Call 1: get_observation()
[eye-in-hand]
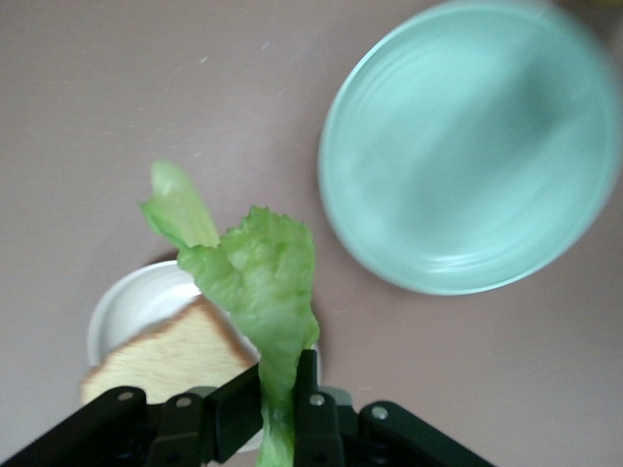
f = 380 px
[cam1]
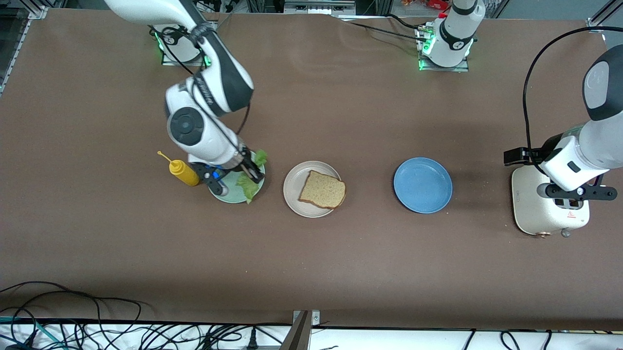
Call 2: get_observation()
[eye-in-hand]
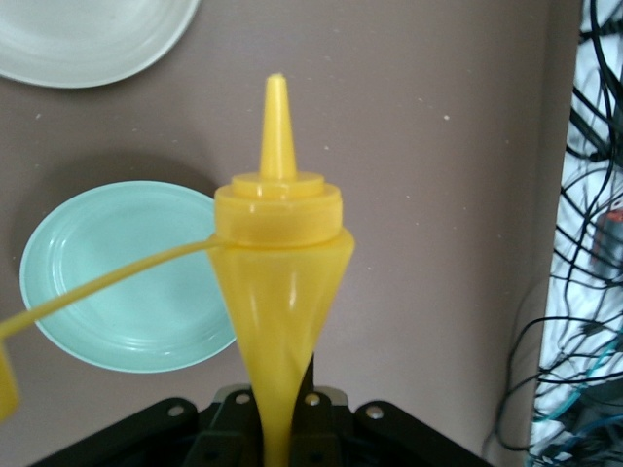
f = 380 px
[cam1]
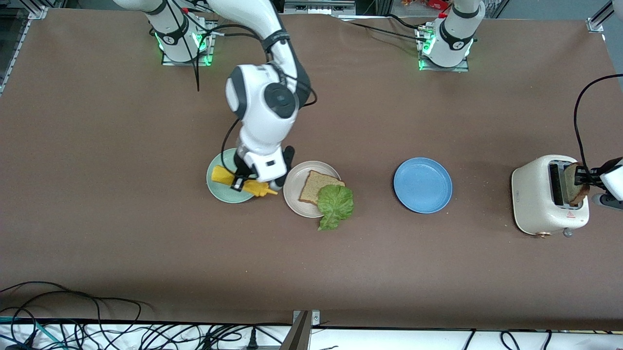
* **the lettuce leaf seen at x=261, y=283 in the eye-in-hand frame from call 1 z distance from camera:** 0.133 m
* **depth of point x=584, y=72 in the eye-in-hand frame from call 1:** 0.241 m
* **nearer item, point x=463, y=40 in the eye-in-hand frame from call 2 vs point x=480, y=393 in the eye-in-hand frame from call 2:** Point x=463, y=40 in the eye-in-hand frame from call 2
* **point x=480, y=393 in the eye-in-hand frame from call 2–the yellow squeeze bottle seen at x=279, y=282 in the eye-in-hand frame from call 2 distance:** 0.613 m
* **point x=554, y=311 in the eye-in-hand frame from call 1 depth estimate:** 0.316 m
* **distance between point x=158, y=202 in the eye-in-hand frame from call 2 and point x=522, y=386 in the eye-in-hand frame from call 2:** 0.643 m
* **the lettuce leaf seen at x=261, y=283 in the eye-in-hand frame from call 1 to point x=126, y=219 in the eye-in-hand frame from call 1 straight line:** 0.236 m
